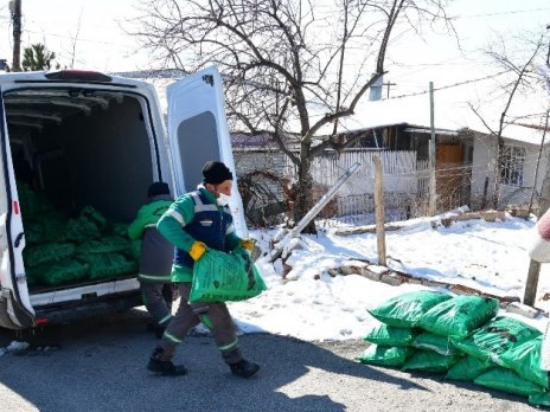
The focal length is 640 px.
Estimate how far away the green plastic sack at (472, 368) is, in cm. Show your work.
Edge pixels: (444, 378), (494, 364)
Real size ~ 38.7 cm
Size in pixels = sqrt((494 - 444)**2 + (378 - 364)**2) = 52 px
Distance from the camera = focal length * real size / size in pixels = 640 * 38.7 / 52 = 476.3 cm
